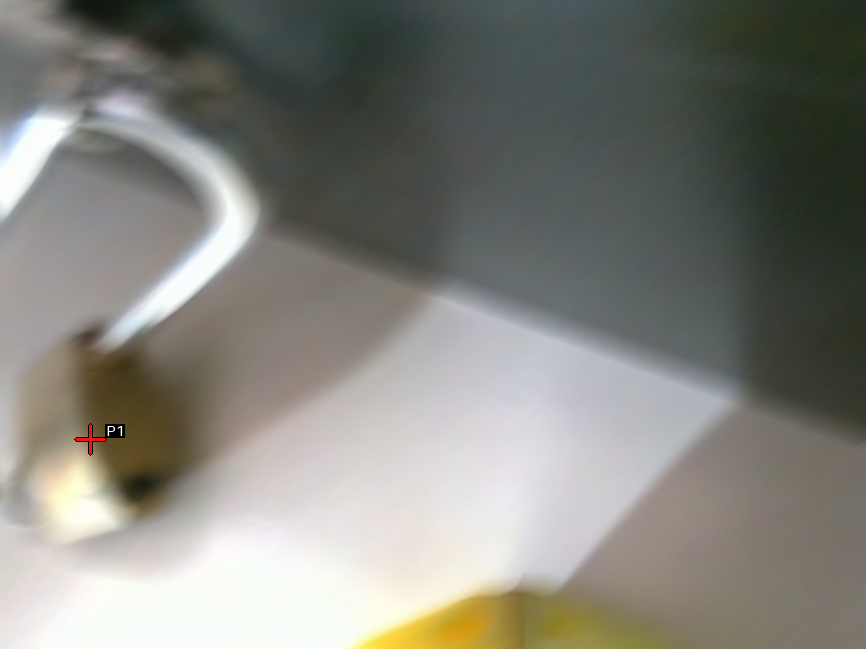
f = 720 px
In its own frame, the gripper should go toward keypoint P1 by 63 millimetres left and 15 millimetres up.
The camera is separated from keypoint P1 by 107 millimetres.
